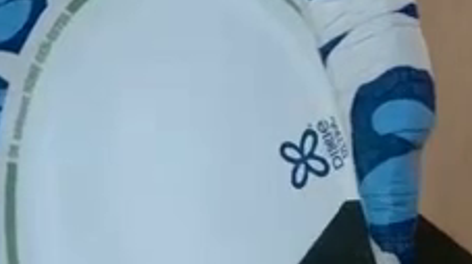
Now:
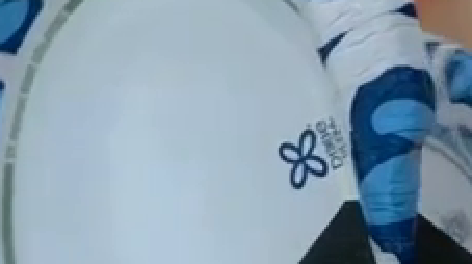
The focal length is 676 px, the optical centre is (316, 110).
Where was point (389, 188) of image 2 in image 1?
moved
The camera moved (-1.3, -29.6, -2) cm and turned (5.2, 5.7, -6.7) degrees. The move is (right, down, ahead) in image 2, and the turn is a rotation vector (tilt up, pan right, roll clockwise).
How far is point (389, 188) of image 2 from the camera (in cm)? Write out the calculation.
Same point in image 1: it moved, so can't triangulate
Depth by eye ≈ 8.3 cm
